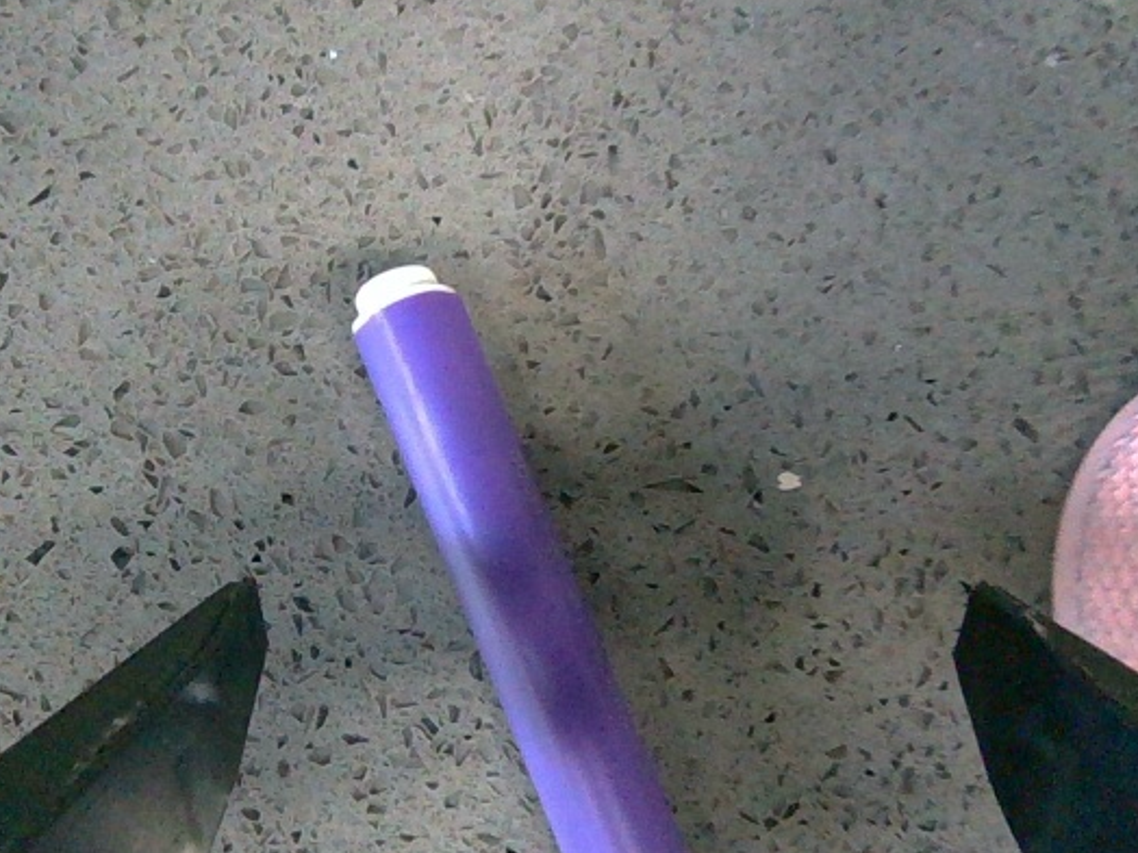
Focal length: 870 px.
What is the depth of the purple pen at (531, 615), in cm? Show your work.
True span: about 1.5 cm
Edge pixels: (476, 638), (581, 596)
Span in pixels = sqrt((581 - 476)^2 + (638 - 596)^2) = 113 px
Distance = focal length * true span / span in pixels = 870 * 1.5 / 113 = 11.5 cm
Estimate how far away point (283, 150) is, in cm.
12.9
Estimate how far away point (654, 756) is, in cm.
11.8
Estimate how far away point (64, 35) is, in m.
0.130
